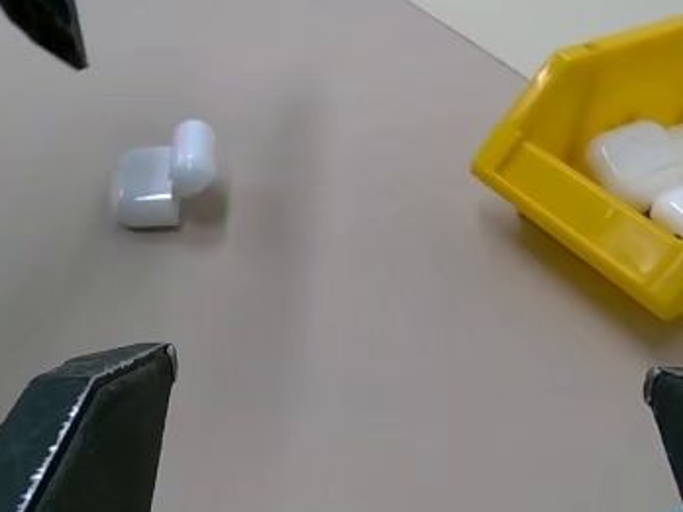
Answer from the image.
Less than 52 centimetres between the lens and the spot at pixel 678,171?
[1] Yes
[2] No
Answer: 1
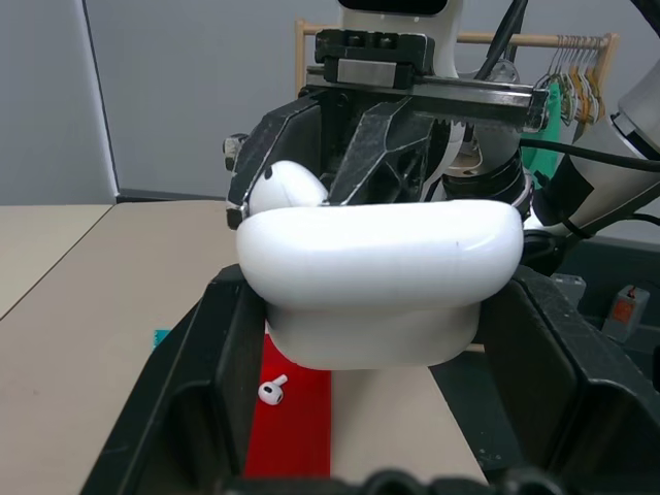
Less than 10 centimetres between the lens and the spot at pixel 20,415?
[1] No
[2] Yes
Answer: 1
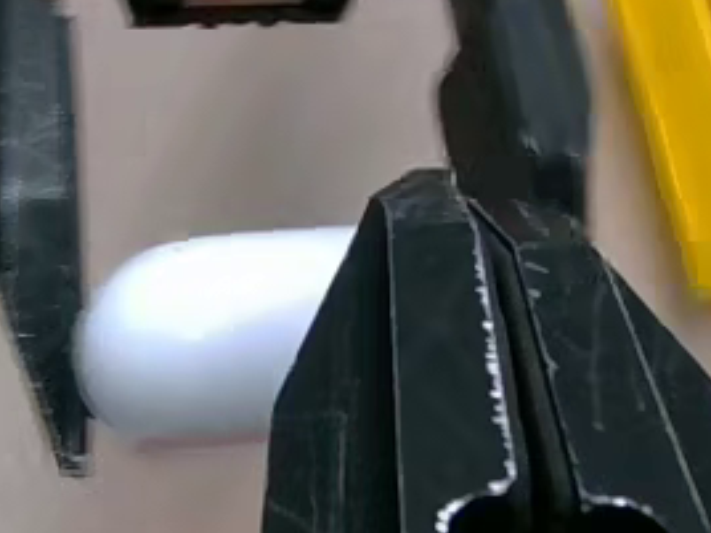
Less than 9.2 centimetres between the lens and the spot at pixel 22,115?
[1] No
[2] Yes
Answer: 1
